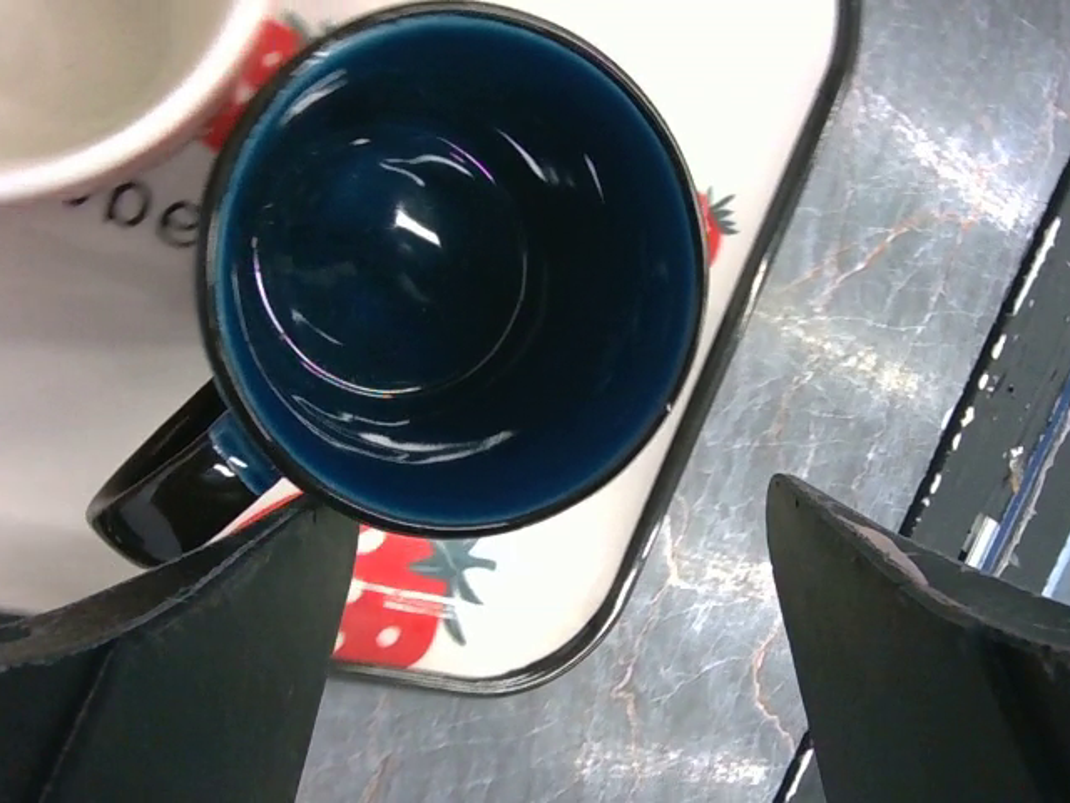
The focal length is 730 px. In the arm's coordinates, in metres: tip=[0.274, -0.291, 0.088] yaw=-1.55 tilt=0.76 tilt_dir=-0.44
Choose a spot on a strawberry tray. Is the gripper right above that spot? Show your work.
Strawberry tray: pixel (15, 368)
Going straight down, the gripper lands at: (462, 415)
Gap right in the picture ≈ -0.108 m
Gap up in the picture ≈ 0.023 m
Picture right, in the arm's axes = (cos(yaw), sin(yaw)) = (cos(-1.55), sin(-1.55)) = (0.021, -1.000)
Picture up, in the arm's axes = (-sin(yaw), cos(yaw)) = (1.000, 0.021)
Move = gap right × picture right + gap up × picture up = -0.108 × (0.021, -1.000) + 0.023 × (1.000, 0.021) = (0.021, 0.108) m
New position = tip + move = (0.274, -0.291) + (0.021, 0.108) = (0.295, -0.183) m
Length of the move = √(0.021² + 0.108²) = 0.110 m
Lined up (within 0.02 m)? 0.110 ≥ 0.02, so no
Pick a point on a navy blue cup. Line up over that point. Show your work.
Navy blue cup: pixel (450, 251)
Going straight down, the gripper lands at: (462, 415)
Gap right in the picture ≈ -0.013 m
Gap up in the picture ≈ 0.049 m
Picture right, in the arm's axes = (cos(yaw), sin(yaw)) = (cos(-1.55), sin(-1.55)) = (0.021, -1.000)
Picture up, in the arm's axes = (-sin(yaw), cos(yaw)) = (1.000, 0.021)
Move = gap right × picture right + gap up × picture up = -0.013 × (0.021, -1.000) + 0.049 × (1.000, 0.021) = (0.049, 0.014) m
New position = tip + move = (0.274, -0.291) + (0.049, 0.014) = (0.323, -0.277) m
Length of the move = √(0.049² + 0.014²) = 0.051 m
Lined up already (within 0.02 m)? 0.051 ≥ 0.02, so no
